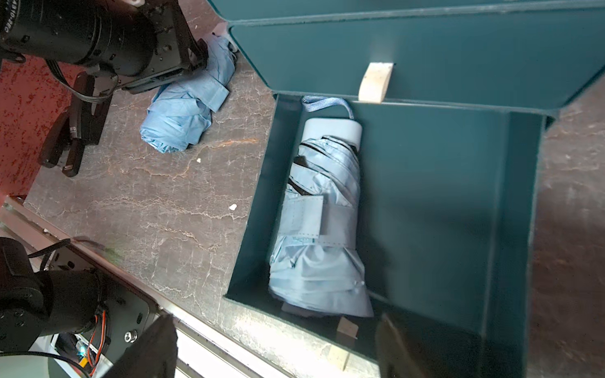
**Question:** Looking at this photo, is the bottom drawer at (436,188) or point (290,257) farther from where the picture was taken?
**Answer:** The bottom drawer at (436,188)

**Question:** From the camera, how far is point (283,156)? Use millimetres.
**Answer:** Approximately 266mm

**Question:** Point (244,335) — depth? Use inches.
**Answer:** Approximately 10.6in

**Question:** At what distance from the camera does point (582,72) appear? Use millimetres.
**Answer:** Approximately 142mm

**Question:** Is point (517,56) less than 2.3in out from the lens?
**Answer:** No

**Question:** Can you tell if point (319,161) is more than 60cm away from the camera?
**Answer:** No

